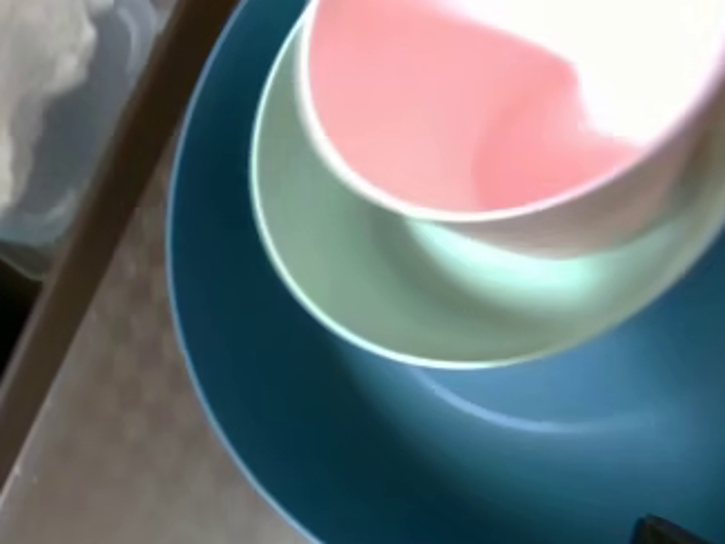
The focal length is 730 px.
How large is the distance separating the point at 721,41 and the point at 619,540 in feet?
0.368

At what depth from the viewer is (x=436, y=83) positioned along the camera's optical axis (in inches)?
5.78

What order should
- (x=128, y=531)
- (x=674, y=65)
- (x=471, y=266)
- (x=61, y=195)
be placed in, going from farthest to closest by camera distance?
(x=61, y=195)
(x=128, y=531)
(x=471, y=266)
(x=674, y=65)

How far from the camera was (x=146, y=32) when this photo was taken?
0.963 ft

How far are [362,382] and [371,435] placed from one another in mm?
18

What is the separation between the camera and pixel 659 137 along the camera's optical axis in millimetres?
122

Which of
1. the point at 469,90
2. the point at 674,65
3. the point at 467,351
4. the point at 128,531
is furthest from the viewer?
the point at 128,531

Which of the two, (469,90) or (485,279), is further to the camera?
(485,279)

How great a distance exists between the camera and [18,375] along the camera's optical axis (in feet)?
0.921

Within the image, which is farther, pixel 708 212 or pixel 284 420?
pixel 284 420

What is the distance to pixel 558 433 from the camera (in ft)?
0.666

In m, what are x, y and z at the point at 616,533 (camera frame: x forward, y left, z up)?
(0.177, -0.059, -0.062)

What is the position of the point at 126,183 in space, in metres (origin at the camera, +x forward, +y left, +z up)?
(0.283, 0.095, 0.036)

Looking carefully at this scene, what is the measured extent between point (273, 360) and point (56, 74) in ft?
0.535

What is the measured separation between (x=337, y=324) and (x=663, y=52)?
0.092m

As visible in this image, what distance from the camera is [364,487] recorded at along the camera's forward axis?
19.6cm

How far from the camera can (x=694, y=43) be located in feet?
0.397

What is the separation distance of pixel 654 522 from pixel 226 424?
12.4cm

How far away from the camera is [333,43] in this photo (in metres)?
0.152

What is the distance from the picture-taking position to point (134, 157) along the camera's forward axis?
0.925 feet

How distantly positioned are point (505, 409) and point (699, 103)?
111 mm

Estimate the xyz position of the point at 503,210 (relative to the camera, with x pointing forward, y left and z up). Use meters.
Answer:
(0.130, -0.023, 0.010)

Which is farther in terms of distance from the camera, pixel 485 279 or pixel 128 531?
pixel 128 531
